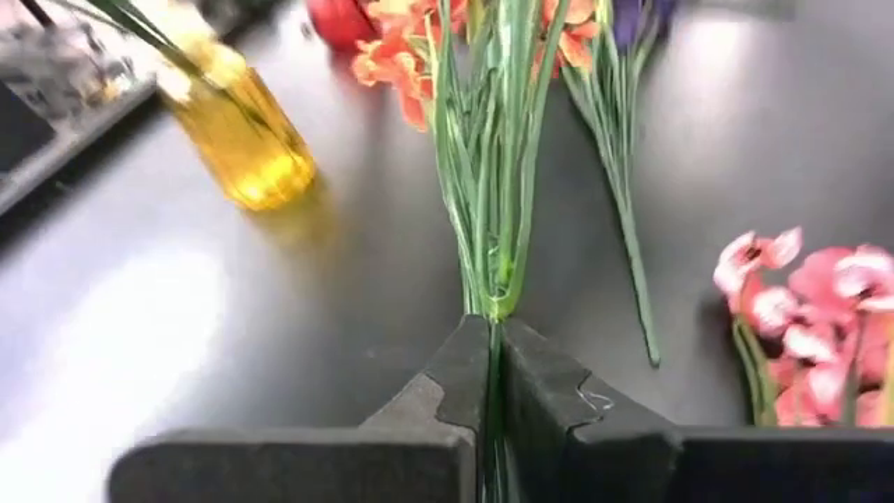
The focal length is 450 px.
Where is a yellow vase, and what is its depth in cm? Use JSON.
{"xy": [221, 104], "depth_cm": 26.5}
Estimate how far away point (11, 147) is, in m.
2.053
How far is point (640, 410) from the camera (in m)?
0.063
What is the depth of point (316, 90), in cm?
40.1
